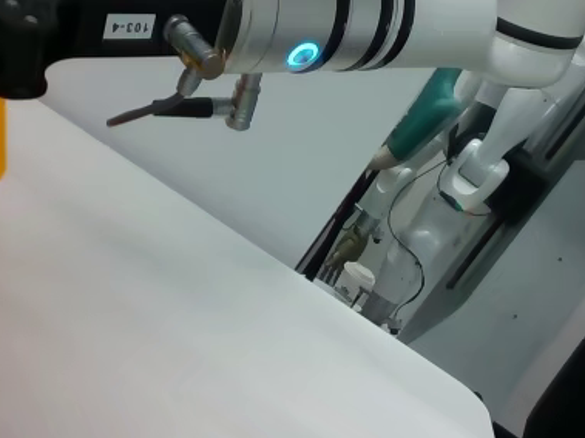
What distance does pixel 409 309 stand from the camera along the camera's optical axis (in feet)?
6.528

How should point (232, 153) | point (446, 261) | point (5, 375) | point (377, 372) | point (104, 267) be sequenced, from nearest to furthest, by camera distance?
point (5, 375) < point (104, 267) < point (377, 372) < point (232, 153) < point (446, 261)

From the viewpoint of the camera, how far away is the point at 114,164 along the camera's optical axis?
0.772m

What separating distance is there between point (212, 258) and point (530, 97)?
124.8cm

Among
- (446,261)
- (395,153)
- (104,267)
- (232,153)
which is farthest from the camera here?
(446,261)

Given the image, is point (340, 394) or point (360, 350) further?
point (360, 350)

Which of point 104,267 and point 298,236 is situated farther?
point 298,236

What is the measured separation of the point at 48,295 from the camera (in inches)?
20.83

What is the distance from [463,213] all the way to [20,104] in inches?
48.90

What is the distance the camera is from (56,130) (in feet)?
2.496

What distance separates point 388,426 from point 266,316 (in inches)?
4.51

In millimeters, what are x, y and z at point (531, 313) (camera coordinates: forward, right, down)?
(2045, 516, 204)

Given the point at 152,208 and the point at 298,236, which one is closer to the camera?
the point at 152,208

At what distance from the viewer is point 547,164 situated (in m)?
1.967

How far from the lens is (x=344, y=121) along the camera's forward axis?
79.3 centimetres

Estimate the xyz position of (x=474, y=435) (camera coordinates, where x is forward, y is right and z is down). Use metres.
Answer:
(0.722, 0.138, 0.164)

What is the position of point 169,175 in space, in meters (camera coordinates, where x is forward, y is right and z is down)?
(0.816, -0.107, -0.038)

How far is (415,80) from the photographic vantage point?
0.779 metres

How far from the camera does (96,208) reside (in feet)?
2.192

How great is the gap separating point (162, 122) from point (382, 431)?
0.330 meters

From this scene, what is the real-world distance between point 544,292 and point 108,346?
1638 millimetres

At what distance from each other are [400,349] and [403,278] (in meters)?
1.109

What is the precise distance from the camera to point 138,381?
0.506 metres
